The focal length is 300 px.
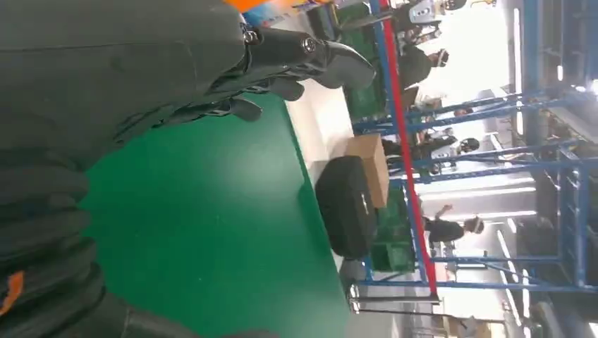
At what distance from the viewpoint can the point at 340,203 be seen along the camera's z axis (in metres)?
0.75

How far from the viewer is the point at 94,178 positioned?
0.29 metres
